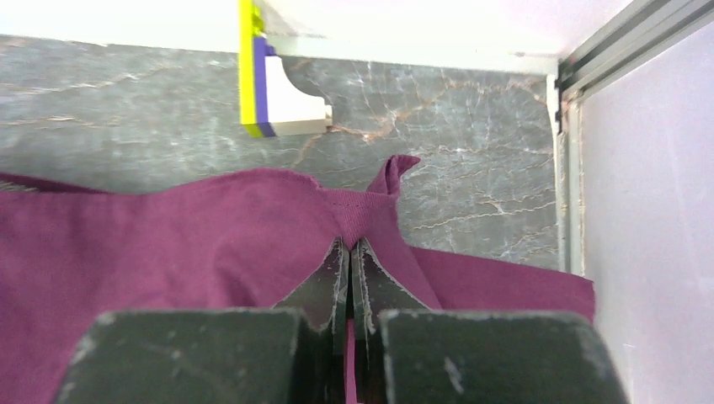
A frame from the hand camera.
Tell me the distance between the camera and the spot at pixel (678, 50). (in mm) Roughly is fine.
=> 244mm
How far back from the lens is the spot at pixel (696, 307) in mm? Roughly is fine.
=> 223mm
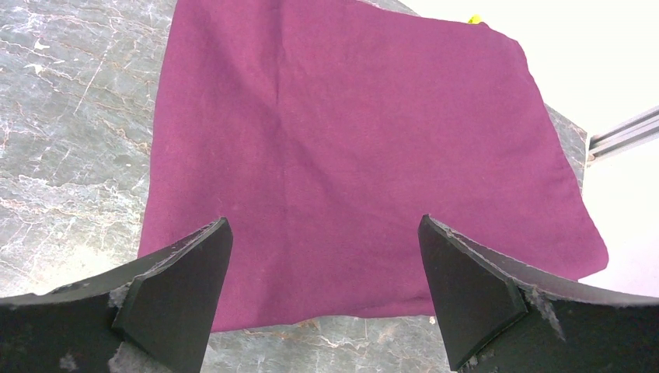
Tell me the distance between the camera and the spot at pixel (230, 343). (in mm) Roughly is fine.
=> 270mm
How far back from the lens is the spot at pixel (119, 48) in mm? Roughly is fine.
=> 330mm
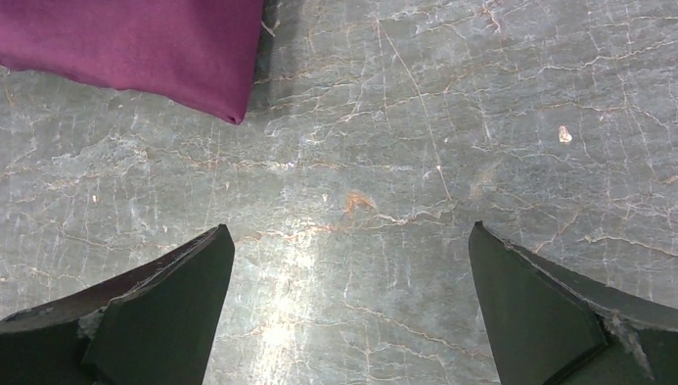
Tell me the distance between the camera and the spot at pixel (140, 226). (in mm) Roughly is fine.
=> 313mm
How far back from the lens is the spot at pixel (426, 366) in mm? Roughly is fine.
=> 237mm
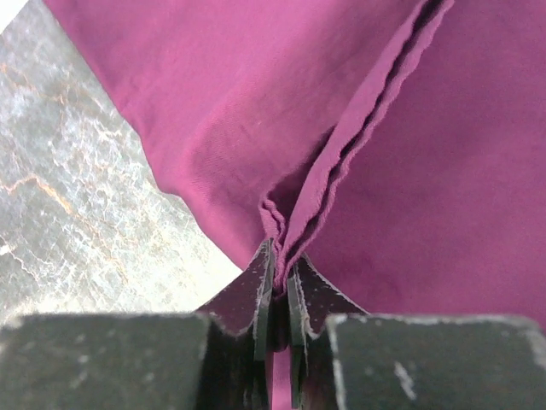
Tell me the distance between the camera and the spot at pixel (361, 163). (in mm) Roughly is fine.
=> 230mm
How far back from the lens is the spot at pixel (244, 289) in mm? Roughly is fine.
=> 93mm
